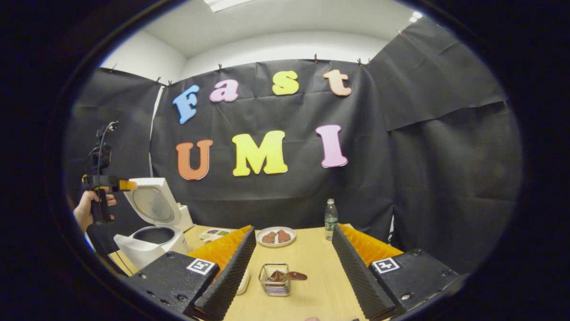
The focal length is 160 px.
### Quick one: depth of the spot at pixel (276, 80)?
105.3 cm

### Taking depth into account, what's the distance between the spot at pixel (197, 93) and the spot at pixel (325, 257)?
149.2 cm

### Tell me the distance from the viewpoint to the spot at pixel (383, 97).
89.5 cm

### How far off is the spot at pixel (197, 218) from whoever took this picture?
90.7 cm

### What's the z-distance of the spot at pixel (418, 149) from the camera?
65.0 cm

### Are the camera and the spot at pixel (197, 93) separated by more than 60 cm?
yes

